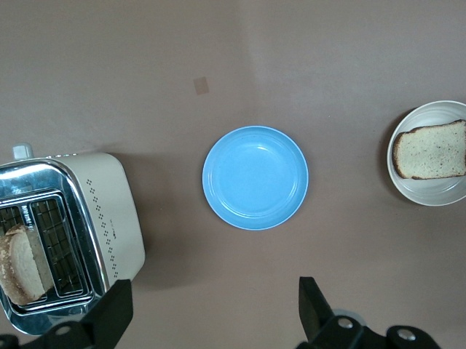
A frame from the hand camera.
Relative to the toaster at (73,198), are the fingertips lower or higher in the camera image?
lower
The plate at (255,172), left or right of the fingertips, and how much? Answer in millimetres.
right: 48
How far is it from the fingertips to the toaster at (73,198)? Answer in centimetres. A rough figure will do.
29
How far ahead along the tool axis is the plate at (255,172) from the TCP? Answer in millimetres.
385
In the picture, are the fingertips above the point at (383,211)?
no
